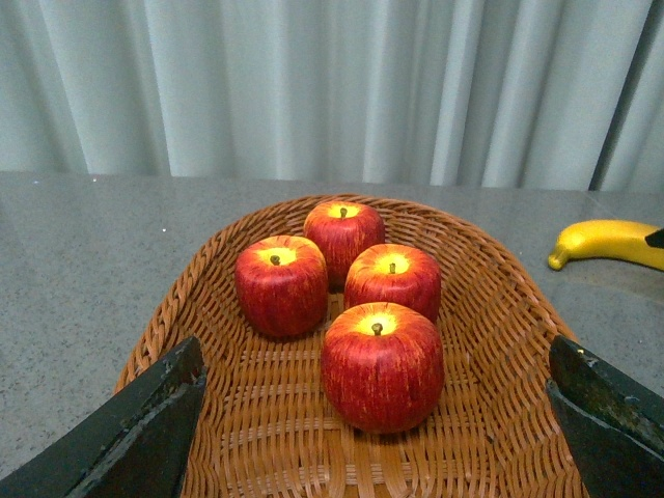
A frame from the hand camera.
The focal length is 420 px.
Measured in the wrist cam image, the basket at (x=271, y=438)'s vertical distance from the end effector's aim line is 14 centimetres down.
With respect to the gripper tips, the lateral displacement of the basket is 4 centimetres left.
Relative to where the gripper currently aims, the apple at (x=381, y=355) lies 2 centimetres right and 8 centimetres down.
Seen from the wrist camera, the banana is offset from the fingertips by 29 centimetres right.
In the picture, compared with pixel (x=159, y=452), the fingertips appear higher.
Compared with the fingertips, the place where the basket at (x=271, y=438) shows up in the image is lower.
